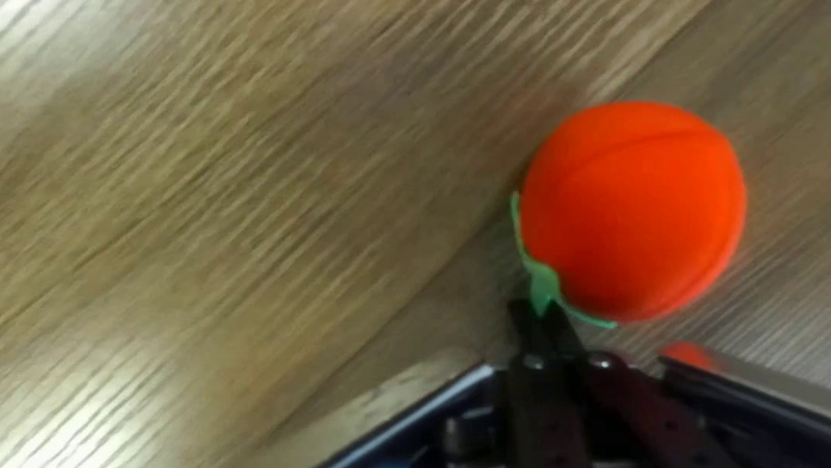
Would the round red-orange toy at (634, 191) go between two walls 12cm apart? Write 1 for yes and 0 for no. 1
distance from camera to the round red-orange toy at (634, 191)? 0.140m
